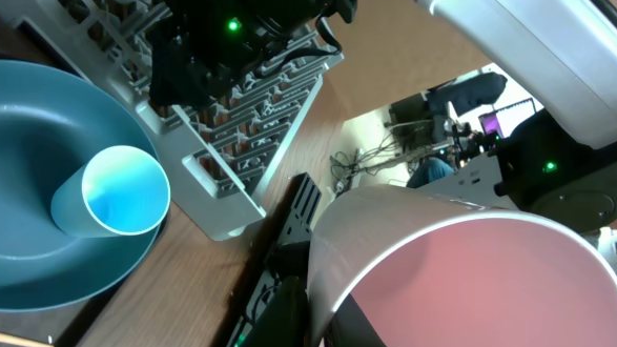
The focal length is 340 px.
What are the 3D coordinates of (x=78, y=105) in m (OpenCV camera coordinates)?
(-0.221, -0.065, 0.325)

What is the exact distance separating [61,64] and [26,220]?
150 millimetres

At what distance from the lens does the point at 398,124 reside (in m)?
3.54

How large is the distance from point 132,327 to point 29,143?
20.0cm

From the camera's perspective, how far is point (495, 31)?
20.7 centimetres

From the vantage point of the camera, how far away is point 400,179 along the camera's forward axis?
3084mm

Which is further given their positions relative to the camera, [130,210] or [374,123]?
[374,123]

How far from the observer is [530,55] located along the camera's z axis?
213mm

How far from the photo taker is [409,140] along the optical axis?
3.55 metres

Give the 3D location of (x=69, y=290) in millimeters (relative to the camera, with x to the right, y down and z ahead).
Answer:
(-193, 95, 274)

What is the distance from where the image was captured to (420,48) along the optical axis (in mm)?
796

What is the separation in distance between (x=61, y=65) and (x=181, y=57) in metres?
0.17

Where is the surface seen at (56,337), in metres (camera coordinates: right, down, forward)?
(-0.213, 0.138, 0.287)

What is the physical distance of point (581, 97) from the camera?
0.733ft

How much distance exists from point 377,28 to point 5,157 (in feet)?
2.41

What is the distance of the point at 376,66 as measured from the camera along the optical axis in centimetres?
85.2

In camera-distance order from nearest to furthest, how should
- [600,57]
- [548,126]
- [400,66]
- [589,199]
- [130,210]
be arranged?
[600,57] → [589,199] → [548,126] → [130,210] → [400,66]

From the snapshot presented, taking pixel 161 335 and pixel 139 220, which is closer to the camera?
pixel 139 220

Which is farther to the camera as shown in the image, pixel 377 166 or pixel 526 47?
pixel 377 166

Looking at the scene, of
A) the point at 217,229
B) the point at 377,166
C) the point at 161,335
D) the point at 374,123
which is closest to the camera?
the point at 161,335

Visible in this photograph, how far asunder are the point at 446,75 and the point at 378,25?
202 millimetres

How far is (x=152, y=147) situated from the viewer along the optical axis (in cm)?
35.4

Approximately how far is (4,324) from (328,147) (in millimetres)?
633
